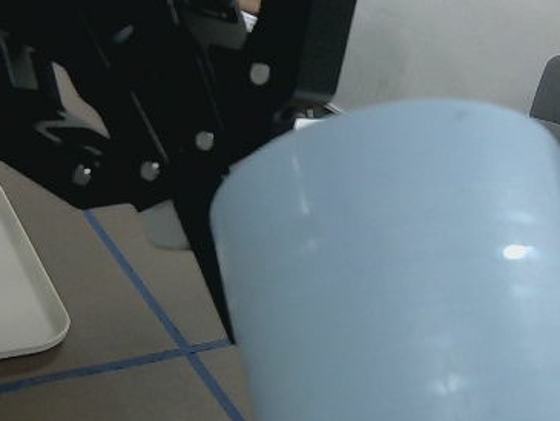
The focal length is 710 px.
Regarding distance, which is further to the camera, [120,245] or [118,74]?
[120,245]

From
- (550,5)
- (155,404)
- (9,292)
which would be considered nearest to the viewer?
(155,404)

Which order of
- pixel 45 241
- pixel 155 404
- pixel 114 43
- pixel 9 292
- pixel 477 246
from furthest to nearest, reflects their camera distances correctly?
pixel 45 241, pixel 9 292, pixel 155 404, pixel 114 43, pixel 477 246

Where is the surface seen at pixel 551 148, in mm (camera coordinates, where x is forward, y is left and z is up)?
(145, -56, 13)

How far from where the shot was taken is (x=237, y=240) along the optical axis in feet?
0.471

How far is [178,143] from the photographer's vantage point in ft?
0.591

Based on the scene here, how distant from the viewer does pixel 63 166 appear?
19.5 cm

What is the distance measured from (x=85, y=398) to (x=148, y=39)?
0.430m

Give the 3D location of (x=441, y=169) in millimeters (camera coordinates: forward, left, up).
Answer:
(128, -29, 7)

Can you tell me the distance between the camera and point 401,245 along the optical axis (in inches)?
4.92

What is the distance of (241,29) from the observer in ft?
0.601

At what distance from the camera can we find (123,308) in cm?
66.2

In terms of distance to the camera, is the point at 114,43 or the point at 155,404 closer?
the point at 114,43

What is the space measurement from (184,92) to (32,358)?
1.516 ft

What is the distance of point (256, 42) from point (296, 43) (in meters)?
0.011

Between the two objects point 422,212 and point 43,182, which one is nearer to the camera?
point 422,212

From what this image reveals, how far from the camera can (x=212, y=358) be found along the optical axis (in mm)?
623

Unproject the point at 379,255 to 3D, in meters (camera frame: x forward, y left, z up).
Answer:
(0.125, -0.018, -0.008)

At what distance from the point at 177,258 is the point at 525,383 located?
0.658m

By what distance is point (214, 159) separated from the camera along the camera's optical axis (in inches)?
6.96

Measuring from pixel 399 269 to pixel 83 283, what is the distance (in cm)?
60.1

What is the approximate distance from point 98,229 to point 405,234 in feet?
2.276

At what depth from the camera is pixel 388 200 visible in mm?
127
